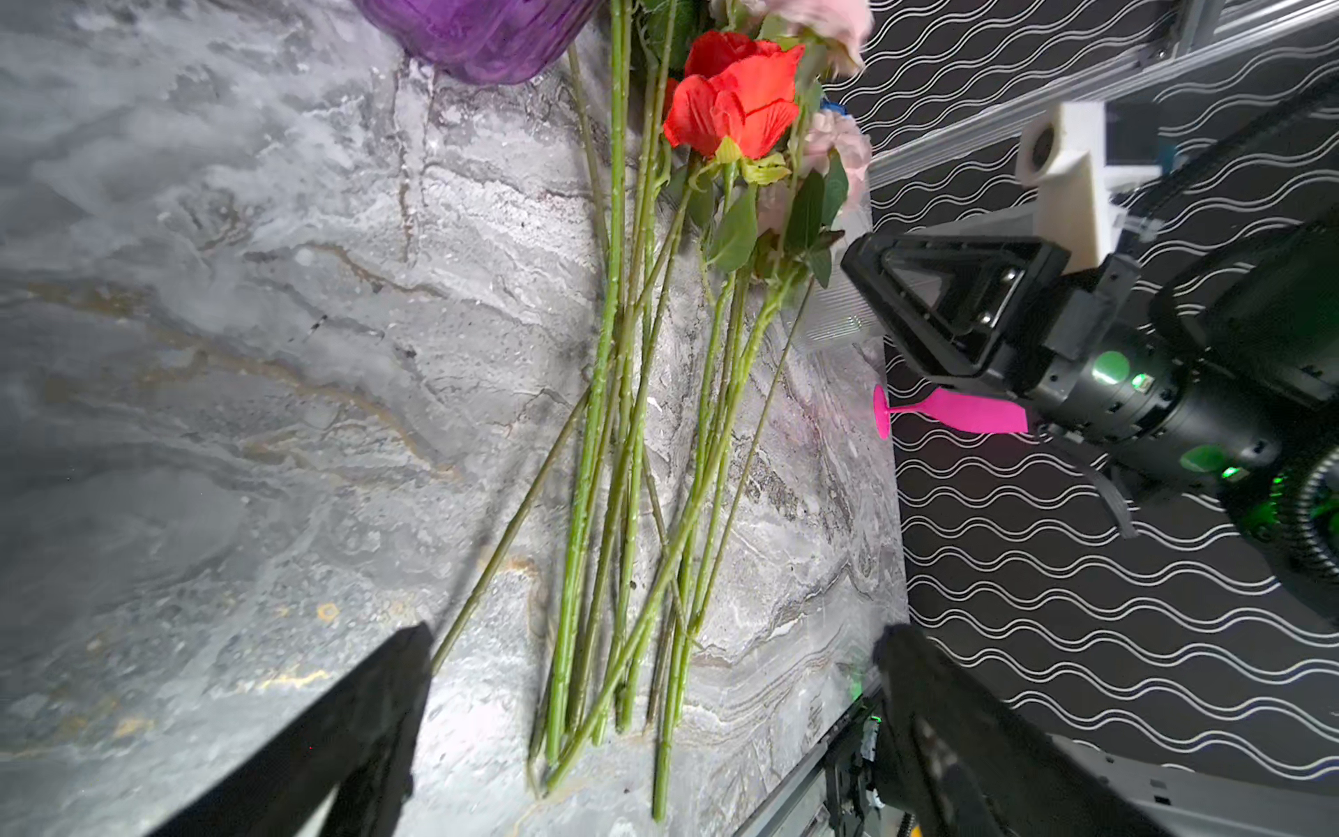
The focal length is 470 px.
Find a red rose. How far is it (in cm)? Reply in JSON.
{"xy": [732, 100], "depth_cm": 23.4}
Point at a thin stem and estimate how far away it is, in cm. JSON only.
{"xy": [569, 425], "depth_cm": 20.8}
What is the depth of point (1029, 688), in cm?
61.8
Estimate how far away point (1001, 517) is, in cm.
66.3
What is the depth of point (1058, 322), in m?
0.204
